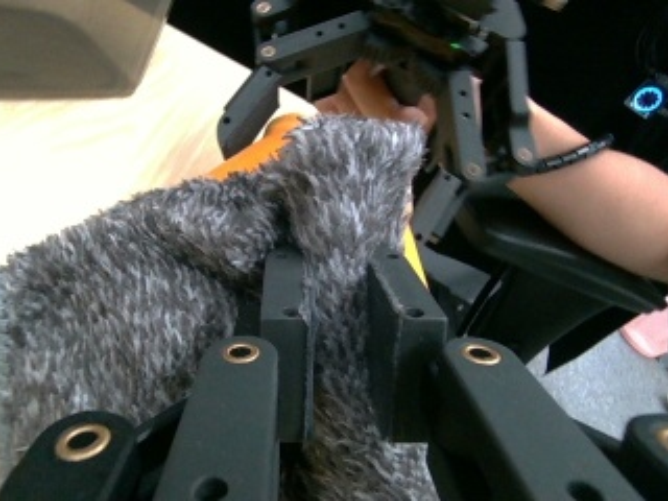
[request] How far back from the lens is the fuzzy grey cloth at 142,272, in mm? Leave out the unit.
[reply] 110
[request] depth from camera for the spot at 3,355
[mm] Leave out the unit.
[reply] 99
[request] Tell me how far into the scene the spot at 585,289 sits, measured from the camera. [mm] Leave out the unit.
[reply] 414
